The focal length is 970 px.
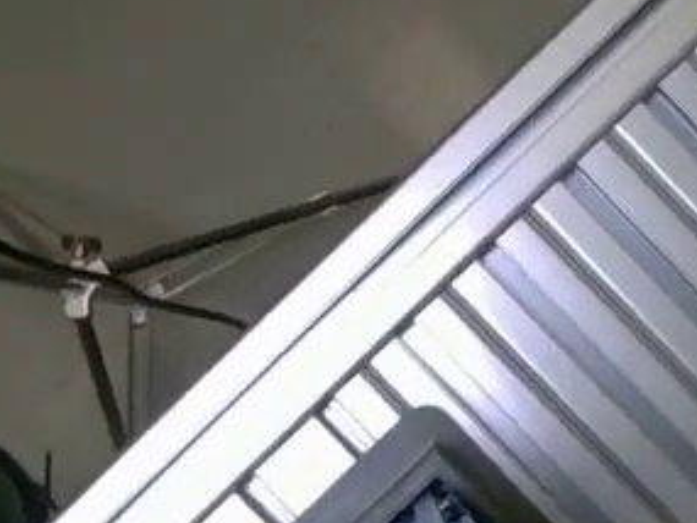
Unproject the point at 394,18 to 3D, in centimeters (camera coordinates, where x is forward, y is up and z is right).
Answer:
(121.2, 28.7, 5.7)

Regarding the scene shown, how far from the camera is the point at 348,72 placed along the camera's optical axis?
1204 mm

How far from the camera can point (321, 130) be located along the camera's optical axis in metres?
1.19

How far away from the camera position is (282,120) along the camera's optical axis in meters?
1.20

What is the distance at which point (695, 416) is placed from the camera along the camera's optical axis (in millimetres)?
331

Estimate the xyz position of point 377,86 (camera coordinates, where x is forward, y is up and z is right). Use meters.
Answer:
(1.198, 0.205, 0.036)

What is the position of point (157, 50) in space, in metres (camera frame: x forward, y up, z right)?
(1.229, 0.251, -0.228)

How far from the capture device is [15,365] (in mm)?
1164

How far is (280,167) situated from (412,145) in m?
0.16

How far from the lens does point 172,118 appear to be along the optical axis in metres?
1.21

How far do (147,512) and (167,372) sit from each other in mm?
807

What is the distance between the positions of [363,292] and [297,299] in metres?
0.02

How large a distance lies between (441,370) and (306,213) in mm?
834

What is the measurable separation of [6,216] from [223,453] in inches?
37.30

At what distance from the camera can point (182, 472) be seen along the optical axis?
0.34 metres

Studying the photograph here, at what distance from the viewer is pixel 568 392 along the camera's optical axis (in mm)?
336

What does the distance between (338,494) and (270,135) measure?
0.90m

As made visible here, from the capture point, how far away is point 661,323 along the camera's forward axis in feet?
1.11
